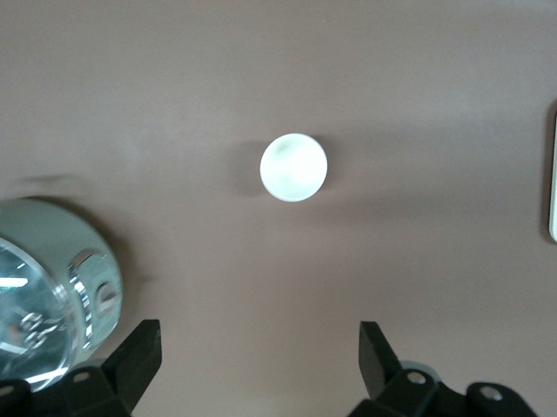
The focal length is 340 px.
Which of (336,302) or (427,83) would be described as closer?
(427,83)

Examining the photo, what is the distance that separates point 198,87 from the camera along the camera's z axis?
447 mm

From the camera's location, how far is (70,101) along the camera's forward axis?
1.467ft

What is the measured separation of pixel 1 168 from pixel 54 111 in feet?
0.370

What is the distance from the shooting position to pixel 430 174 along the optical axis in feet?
1.570

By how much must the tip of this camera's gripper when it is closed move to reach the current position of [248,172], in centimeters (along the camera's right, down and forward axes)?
(-3.6, -11.8, 30.8)

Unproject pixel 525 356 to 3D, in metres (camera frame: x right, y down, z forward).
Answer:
(0.397, 0.235, 0.544)

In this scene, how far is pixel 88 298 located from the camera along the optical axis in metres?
0.387

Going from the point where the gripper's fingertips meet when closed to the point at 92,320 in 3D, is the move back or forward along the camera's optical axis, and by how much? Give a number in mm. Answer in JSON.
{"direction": "forward", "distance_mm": 229}

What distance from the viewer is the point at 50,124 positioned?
17.83 inches

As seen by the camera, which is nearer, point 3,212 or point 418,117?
point 3,212

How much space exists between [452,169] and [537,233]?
0.168 metres

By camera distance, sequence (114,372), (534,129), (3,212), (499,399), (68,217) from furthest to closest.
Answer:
(534,129) > (68,217) > (3,212) > (114,372) > (499,399)

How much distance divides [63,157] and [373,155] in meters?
0.430

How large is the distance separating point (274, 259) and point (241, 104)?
224mm

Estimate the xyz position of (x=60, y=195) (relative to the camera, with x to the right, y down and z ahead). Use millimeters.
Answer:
(-312, -24, 473)

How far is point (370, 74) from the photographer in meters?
0.449

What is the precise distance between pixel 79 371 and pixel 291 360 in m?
0.474

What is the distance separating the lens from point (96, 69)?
0.440m

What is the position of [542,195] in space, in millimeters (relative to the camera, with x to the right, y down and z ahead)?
(382, -24, 489)

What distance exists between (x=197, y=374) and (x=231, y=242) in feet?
0.755

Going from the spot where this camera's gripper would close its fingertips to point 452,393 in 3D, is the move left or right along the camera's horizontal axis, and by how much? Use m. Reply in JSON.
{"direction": "right", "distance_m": 0.064}

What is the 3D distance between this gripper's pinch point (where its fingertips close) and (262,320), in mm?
371

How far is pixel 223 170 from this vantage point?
1.546 feet

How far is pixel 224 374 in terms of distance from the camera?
53.9cm

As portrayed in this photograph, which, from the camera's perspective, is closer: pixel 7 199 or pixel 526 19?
pixel 526 19

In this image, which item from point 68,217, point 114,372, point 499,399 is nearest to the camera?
point 499,399
